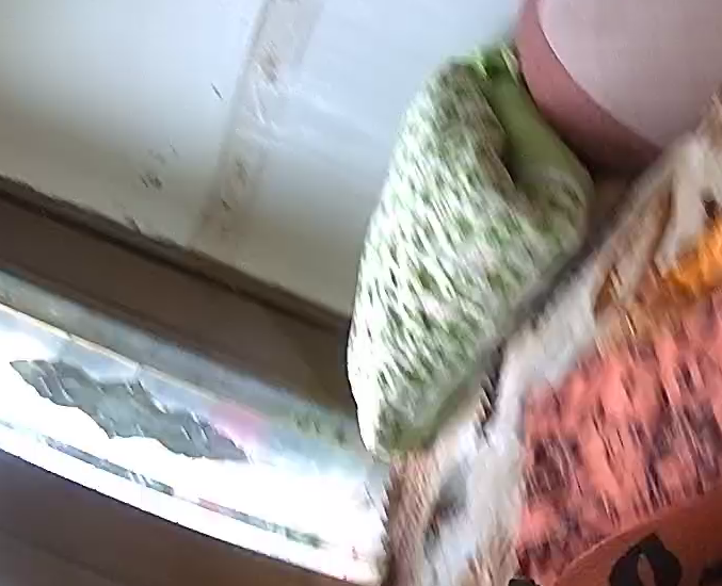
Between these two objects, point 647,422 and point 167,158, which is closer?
point 647,422

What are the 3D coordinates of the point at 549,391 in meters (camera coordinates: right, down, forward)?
(0.183, 0.095, 0.615)

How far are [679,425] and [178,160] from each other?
1.30 m

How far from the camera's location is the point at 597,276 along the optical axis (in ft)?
2.23

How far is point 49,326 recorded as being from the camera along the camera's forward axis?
135.8cm

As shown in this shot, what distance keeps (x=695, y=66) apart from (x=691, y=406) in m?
0.40

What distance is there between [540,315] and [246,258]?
37.63 inches

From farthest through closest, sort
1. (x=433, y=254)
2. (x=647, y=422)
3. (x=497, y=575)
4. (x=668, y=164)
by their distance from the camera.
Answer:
(x=433, y=254) → (x=668, y=164) → (x=497, y=575) → (x=647, y=422)

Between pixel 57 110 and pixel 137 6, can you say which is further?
pixel 57 110

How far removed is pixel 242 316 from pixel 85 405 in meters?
0.41

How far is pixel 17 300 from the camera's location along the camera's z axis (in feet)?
4.46

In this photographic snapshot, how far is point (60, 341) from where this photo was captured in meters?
1.35

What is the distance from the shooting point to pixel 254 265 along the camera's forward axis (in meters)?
1.58

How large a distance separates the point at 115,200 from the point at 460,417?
1.12 m

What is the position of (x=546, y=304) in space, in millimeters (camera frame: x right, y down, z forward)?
(222, 12, 768)

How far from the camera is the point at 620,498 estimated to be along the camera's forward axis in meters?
0.43

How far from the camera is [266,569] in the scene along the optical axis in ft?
4.03

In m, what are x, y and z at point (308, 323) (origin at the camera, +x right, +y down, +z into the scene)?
(-0.124, 0.068, 1.553)

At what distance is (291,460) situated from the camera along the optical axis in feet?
4.56

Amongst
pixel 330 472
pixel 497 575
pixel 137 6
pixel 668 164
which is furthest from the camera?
pixel 330 472

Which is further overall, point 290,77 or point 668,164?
point 290,77

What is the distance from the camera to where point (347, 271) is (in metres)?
1.55

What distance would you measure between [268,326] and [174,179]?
1.380ft
